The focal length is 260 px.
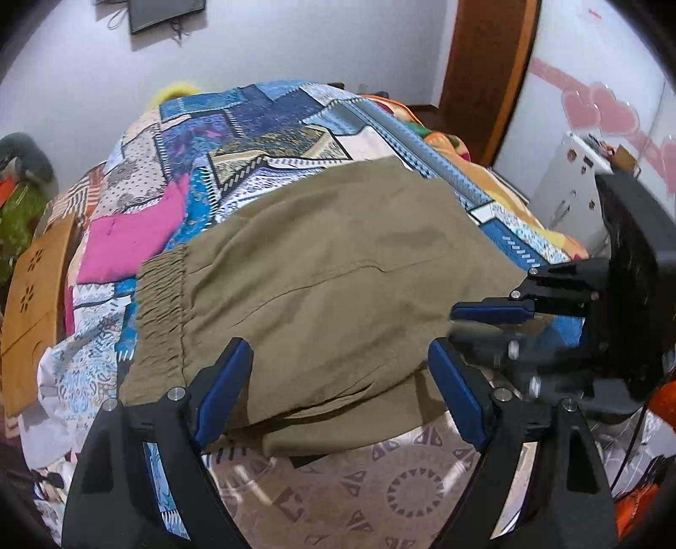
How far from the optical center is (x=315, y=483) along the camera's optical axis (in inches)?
4.11

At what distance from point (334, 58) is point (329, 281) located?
1.81 metres

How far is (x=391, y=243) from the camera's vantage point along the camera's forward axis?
0.20 m

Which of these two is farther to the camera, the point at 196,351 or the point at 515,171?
the point at 515,171

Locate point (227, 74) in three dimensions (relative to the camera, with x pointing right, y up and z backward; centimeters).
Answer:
(-62.6, 110.6, -104.2)

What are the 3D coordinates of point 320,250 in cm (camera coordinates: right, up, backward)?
(-1.4, 1.5, -18.8)

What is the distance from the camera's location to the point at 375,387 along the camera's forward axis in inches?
5.10

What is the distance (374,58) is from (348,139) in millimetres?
1626

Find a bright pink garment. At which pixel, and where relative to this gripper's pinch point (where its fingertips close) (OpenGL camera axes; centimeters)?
(126, 240), offset (-36.1, 8.7, -19.7)

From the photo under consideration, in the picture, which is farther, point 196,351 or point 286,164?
point 286,164

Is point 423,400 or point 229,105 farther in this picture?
point 229,105

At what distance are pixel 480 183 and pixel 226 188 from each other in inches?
16.91

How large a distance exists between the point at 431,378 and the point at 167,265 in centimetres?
21.1

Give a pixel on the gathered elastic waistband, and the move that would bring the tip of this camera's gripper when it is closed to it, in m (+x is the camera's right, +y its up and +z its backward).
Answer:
(162, 312), offset (-0.125, 0.006, -0.022)

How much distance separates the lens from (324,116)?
515 mm

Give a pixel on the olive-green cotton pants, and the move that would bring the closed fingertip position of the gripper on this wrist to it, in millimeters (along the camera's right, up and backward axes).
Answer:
(320,270), offset (-12, 36, -42)

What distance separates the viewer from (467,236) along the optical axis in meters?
0.25

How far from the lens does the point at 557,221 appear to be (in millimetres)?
747

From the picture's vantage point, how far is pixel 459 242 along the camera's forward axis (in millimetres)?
235

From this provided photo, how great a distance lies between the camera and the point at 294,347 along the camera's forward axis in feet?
0.43
